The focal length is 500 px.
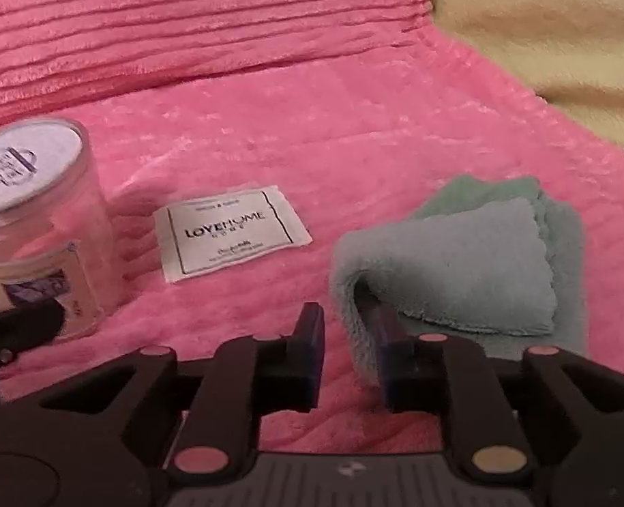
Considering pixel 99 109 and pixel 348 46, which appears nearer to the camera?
pixel 99 109

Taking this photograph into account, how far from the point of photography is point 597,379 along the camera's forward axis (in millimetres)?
73

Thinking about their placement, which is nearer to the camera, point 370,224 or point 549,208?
point 549,208

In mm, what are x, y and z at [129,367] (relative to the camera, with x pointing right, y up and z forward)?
(-32, -21, 85)

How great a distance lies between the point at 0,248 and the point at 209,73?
354mm

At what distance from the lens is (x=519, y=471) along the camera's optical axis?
5.4cm

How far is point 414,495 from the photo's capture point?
0.053 meters

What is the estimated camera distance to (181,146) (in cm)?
38.1

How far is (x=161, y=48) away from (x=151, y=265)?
0.284m

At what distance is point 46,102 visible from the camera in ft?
1.447

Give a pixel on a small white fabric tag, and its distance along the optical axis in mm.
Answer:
(231,242), 291 mm

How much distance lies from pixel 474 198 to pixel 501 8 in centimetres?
31.1

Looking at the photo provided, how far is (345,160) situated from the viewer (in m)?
0.358

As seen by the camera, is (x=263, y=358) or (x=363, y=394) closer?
(x=263, y=358)

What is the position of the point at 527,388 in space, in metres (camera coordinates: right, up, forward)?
(0.036, -0.024, 0.080)

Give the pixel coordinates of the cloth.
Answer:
[468, 279]

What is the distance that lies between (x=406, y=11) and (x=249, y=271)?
446 millimetres

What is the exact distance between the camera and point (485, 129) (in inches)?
15.24

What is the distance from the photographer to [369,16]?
55.0 centimetres
